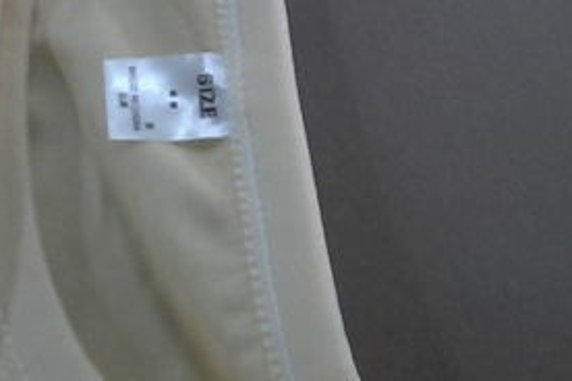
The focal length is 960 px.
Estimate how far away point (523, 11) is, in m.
0.22
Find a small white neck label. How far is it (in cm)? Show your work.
Pixel: (164, 98)
Edge pixels: (106, 102), (224, 94)
Apparent size = √((224 − 106)² + (102 − 94)²) = 118 px
Real size ≈ 2.7 cm
Depth = focal length × real size / apparent size = 960 × 2.7 / 118 = 22.0 cm
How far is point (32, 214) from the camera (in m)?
0.21
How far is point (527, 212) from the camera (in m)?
0.21
